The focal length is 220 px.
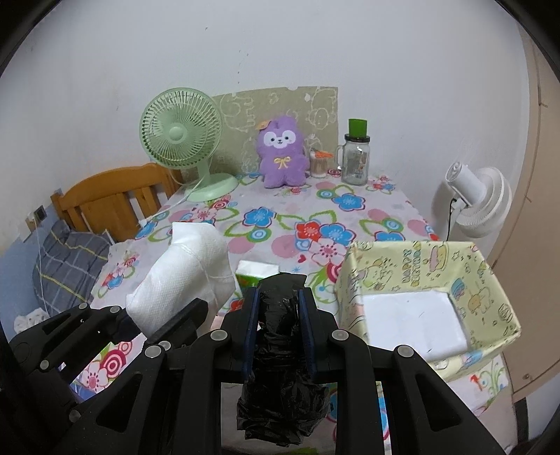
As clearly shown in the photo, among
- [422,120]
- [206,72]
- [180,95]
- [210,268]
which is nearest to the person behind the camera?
[210,268]

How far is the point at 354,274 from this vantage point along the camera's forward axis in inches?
7.85

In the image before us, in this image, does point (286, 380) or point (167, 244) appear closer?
point (286, 380)

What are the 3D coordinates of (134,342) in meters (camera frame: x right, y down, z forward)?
(-0.219, 0.156, 0.247)

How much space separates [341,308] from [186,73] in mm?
776

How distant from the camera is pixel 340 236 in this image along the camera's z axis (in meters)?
0.408

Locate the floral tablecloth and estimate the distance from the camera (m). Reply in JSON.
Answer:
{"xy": [280, 224], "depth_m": 0.453}

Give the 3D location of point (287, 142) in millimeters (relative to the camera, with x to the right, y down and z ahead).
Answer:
(25, -276, 566)

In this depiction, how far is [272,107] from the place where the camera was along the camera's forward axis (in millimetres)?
588

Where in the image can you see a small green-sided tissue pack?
(256, 273)

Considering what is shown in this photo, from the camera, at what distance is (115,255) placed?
61.0cm

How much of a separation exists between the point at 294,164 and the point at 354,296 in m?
0.471

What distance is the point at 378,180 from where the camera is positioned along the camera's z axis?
1.991 ft

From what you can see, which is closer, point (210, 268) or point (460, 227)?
point (210, 268)

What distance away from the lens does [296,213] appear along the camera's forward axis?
1.591 ft

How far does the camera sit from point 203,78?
0.518 m

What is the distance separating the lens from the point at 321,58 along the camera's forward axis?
0.475 m

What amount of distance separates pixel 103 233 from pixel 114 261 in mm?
446

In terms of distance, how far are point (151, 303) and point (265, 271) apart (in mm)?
166
